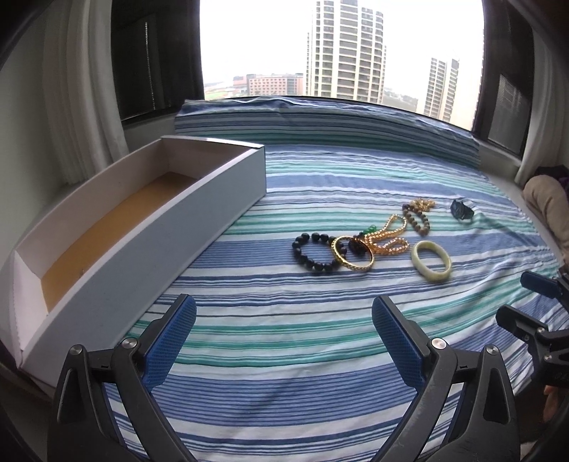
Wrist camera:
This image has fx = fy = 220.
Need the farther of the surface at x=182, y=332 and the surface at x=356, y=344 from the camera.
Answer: surface at x=356, y=344
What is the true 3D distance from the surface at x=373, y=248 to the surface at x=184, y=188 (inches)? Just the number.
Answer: 15.9
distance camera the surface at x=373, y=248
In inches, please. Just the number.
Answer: 12.3
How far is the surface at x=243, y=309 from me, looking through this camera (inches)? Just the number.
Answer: 9.8
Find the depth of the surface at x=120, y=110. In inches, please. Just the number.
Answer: 25.3
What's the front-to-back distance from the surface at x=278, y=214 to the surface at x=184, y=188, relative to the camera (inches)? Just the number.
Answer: 2.6
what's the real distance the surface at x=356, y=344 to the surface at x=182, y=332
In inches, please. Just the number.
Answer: 7.7
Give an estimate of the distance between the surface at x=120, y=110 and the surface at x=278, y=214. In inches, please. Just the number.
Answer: 35.7
